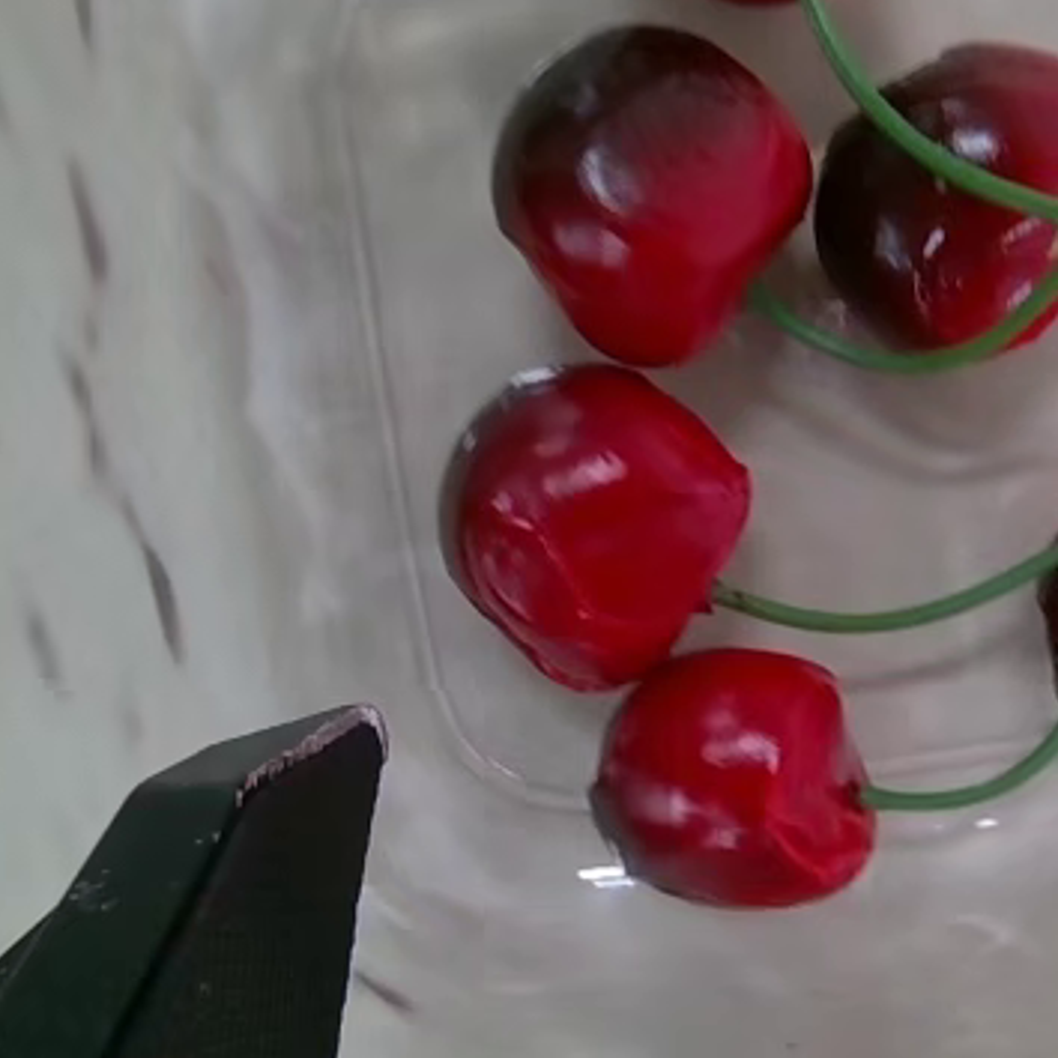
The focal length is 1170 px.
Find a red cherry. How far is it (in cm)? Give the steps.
Pixel: (653, 165)
Edge pixels: (557, 293), (740, 65)
Apparent span = √((740 - 557)² + (293 - 65)²) = 292 px
True span ≈ 2.7 cm
Distance from the camera = focal length · true span / apparent span = 1170 · 2.7 / 292 = 10.8 cm
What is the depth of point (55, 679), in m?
0.137
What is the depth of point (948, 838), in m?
0.144
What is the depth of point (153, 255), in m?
0.131
